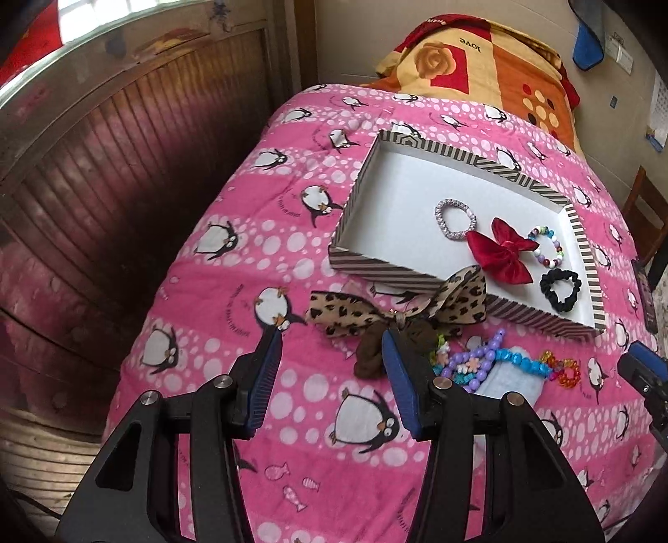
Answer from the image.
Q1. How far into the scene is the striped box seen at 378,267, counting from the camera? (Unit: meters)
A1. That's 0.213 meters.

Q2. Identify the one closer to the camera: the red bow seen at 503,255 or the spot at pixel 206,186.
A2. The red bow seen at 503,255 is closest.

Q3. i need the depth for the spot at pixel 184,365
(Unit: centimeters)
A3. Looks like 19.3 centimeters.

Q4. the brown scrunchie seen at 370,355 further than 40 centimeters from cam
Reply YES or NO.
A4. NO

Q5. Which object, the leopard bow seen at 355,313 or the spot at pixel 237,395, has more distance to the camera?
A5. the leopard bow seen at 355,313

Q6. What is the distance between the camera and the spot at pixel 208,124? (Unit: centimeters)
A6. Looks like 39.2 centimeters.

